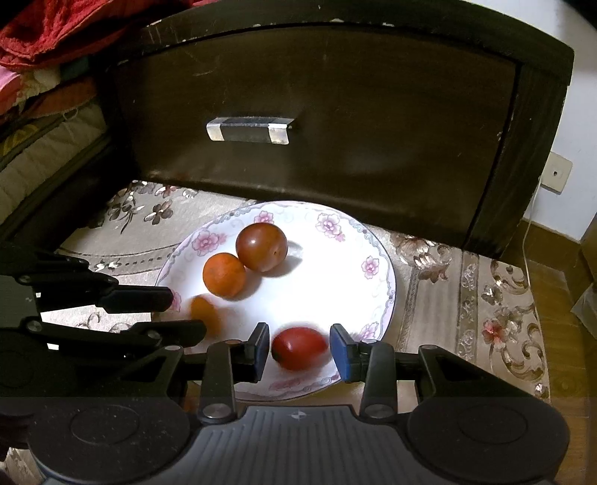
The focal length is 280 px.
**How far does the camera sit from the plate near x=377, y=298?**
0.184 metres

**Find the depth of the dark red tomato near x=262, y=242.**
0.209 metres

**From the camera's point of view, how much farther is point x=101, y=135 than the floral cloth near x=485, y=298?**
0.118 metres

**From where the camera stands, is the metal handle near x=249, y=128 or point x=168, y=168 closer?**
the metal handle near x=249, y=128

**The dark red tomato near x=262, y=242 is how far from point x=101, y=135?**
0.361 metres

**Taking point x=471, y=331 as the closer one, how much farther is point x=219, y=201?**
0.123 metres

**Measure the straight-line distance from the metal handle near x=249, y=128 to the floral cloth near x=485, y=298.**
0.261 metres

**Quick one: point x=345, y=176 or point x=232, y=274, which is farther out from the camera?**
point x=345, y=176

